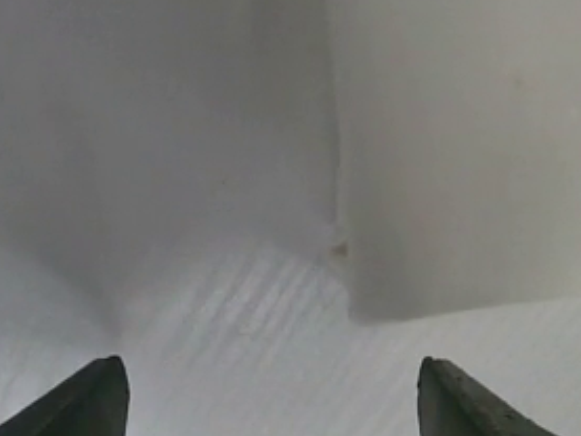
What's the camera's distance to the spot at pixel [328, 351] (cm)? 16.2 centimetres
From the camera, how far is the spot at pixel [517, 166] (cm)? 15.3 centimetres
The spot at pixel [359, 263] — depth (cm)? 15.5 centimetres
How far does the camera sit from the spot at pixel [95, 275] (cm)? 14.7 centimetres
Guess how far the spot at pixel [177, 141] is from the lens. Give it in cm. 13.9 centimetres
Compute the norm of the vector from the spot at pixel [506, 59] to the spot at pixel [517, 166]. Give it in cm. 2.0 centimetres
